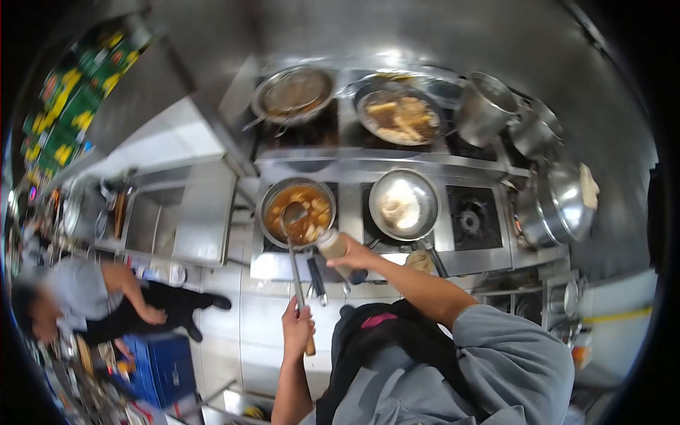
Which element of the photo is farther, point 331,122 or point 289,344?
point 331,122

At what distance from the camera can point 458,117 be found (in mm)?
791

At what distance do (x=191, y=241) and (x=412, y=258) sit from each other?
2.951 ft

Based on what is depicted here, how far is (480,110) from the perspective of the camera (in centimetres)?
67.1

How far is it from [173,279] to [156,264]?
1.090ft

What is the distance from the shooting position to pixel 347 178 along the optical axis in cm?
100.5

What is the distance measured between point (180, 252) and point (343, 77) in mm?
1064

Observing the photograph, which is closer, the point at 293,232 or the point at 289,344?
the point at 289,344

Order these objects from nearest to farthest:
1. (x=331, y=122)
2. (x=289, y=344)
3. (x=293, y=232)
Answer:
(x=289, y=344) → (x=293, y=232) → (x=331, y=122)

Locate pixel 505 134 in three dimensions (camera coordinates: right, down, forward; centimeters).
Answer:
(93.3, -45.1, 83.6)

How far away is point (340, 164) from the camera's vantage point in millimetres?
983

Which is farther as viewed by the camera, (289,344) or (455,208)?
(455,208)

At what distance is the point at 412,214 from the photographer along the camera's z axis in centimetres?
85.4

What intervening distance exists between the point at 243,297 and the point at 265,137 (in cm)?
113.7

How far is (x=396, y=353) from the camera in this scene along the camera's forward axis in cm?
30.6

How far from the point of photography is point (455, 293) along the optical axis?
382 millimetres

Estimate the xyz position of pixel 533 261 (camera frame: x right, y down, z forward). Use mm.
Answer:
(1061, 225, 760)

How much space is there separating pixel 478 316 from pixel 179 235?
1.045 m

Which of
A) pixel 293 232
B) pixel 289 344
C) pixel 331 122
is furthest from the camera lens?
pixel 331 122

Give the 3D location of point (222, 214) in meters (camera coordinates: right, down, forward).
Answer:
(-0.432, -0.016, 0.780)

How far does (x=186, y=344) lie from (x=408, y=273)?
169.1 cm

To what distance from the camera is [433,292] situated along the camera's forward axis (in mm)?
414

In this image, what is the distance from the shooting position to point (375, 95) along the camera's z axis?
2.716 feet
